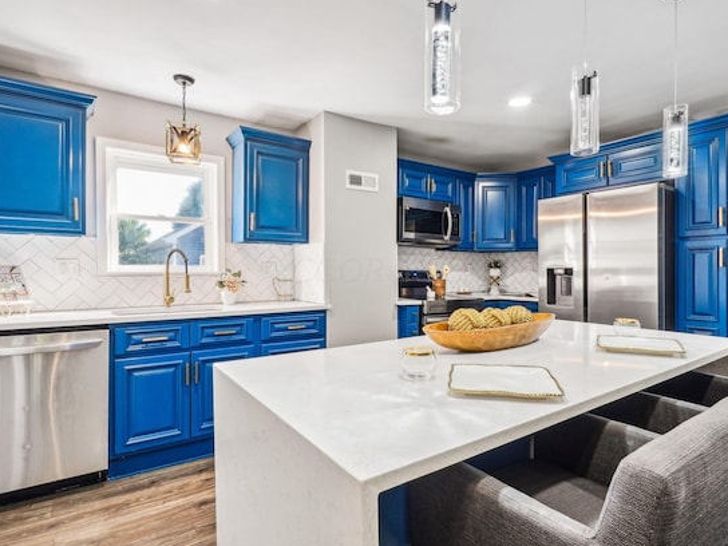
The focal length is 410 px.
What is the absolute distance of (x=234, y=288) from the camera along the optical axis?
3251 mm

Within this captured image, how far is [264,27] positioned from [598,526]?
2.45 meters

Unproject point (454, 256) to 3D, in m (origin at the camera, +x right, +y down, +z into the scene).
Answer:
(1.11, -0.21, 5.03)

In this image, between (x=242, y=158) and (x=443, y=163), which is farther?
(x=443, y=163)

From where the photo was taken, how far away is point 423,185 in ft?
14.3

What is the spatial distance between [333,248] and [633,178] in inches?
102

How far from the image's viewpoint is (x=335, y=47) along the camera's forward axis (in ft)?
7.77

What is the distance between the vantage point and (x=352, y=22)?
2.12 m

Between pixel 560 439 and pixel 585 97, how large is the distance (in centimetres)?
131

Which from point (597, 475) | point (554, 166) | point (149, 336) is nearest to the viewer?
point (597, 475)

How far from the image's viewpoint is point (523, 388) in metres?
1.03

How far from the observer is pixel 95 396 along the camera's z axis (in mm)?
2416

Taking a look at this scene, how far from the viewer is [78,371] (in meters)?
2.36

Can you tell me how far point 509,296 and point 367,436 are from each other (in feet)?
13.9

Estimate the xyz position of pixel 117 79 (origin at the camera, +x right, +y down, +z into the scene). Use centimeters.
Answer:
(-163, -128, 280)

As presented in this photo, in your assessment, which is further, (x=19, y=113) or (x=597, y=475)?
(x=19, y=113)

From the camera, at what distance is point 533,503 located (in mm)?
830

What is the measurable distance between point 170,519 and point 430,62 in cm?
230

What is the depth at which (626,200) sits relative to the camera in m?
3.26

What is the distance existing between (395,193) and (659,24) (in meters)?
2.15

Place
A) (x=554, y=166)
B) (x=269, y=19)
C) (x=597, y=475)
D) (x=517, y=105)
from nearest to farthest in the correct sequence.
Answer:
(x=597, y=475) → (x=269, y=19) → (x=517, y=105) → (x=554, y=166)

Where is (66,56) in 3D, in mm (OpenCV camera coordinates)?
(-1754, -1277, 2499)
